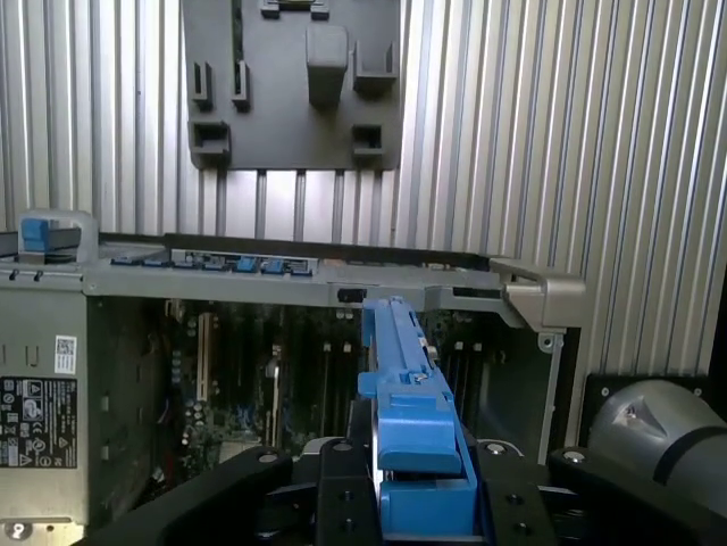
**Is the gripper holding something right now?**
Yes, a blue part.

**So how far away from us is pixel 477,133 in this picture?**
0.467 meters

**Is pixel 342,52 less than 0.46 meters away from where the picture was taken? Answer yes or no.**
Yes

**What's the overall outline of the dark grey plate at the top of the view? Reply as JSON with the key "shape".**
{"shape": "rectangular"}

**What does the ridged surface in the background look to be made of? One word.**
Metal

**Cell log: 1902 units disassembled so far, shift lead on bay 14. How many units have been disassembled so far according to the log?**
The log says 1902 units have been disassembled so far.

